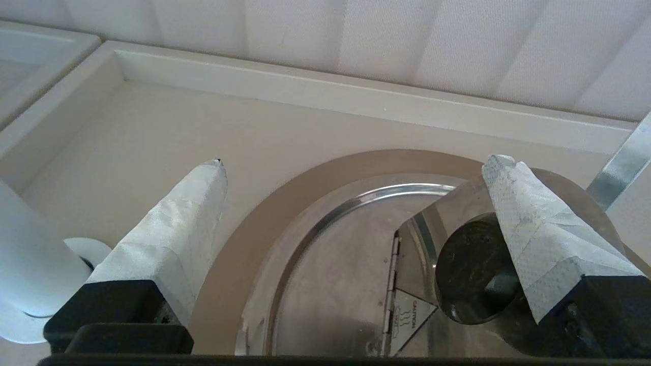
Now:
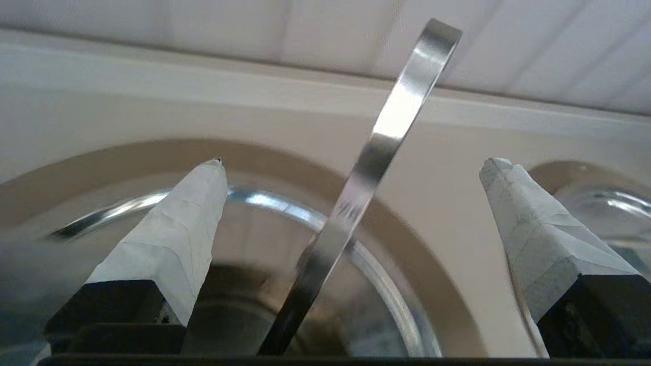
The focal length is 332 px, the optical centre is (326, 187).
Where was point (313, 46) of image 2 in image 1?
[545, 60]
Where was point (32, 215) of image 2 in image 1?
[344, 169]
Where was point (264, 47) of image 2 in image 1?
[498, 61]
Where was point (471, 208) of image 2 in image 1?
out of view
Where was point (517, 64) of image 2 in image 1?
out of view
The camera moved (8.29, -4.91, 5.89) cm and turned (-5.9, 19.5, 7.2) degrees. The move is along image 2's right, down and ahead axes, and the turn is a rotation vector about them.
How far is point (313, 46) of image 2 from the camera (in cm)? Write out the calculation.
Match in image 1: (545, 60)
Lens distortion: small
Without the rotation = (545, 60) rotated by (5.9, -19.5, -7.2) degrees = (397, 22)
Shift in x = 397 - 313 = 84 px
Pixels from centre = 397 - 326 = 71 px
Depth = (focal length * move right - pixels from centre * move ahead) / shift = (332 * 8.29 - 71 * 5.89) / 84 = (2752.28 - 418.19) / 84 = 2334.09 / 84 = 27.8 cm
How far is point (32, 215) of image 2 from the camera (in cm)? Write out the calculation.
Match in image 1: (344, 169)
Lens distortion: small
Without the rotation = (344, 169) rotated by (5.9, -19.5, -7.2) degrees = (223, 138)
Shift in x = 223 - 32 = 191 px
Pixels from centre = 223 - 326 = -103 px
Depth = (focal length * move right - pixels from centre * move ahead) / shift = (332 * 8.29 - (-103) * 5.89) / 191 = (2752.28 - (-606.67)) / 191 = 3358.95 / 191 = 17.6 cm
